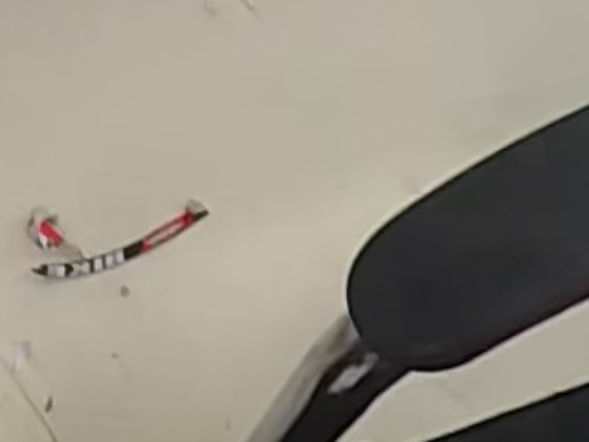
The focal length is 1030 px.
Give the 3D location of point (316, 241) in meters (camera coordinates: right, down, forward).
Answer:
(0.017, 0.016, 0.857)

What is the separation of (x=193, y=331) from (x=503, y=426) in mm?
459

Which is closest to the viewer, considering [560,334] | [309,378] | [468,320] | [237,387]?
[468,320]

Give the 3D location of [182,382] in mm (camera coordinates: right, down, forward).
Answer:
(-96, 138, 883)

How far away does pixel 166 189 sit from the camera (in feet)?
4.23

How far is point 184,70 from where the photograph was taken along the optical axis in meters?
1.19

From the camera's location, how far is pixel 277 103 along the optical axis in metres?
1.20

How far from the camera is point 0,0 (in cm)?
106.4

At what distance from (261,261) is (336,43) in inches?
15.19

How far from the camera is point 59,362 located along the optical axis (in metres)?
0.91

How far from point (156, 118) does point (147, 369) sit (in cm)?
42.6

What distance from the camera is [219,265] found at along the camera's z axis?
2.987 ft

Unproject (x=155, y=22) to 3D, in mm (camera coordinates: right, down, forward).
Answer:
(-154, -222, 1130)

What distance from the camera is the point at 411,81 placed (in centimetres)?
134.3

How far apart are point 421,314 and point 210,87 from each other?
0.92 metres

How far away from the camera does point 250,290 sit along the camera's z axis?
0.88m

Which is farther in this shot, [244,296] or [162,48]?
[162,48]

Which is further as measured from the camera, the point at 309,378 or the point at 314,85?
the point at 314,85

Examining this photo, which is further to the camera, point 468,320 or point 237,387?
point 237,387

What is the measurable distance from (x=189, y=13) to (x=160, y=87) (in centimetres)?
12.6

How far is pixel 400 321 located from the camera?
0.30 metres

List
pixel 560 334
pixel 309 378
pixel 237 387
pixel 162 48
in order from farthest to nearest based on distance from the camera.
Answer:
pixel 162 48 → pixel 237 387 → pixel 560 334 → pixel 309 378

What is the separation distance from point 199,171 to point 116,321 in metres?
0.38
